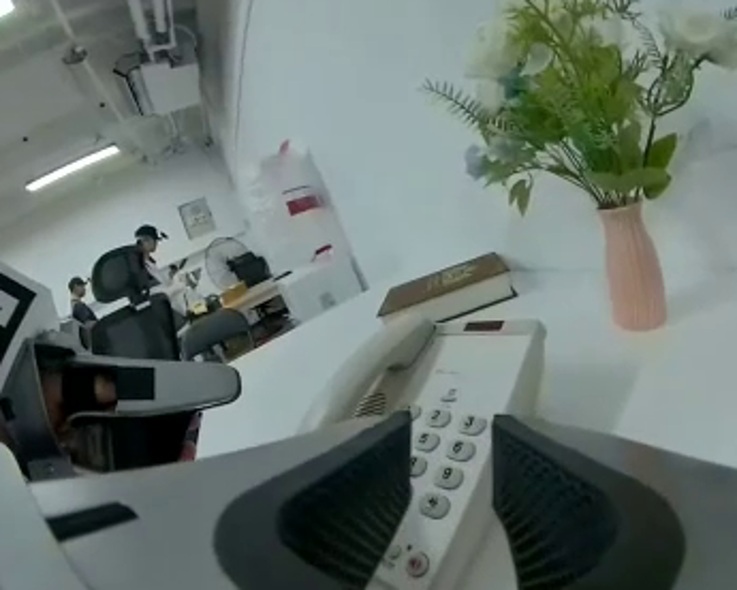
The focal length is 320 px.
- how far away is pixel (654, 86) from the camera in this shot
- 12.4 cm
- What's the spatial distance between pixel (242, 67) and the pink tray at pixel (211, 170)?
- I don't see any pink tray in this image.
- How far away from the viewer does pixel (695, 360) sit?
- 17.9 cm
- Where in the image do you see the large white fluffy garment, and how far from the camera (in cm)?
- There isn't a large white fluffy garment in this view.
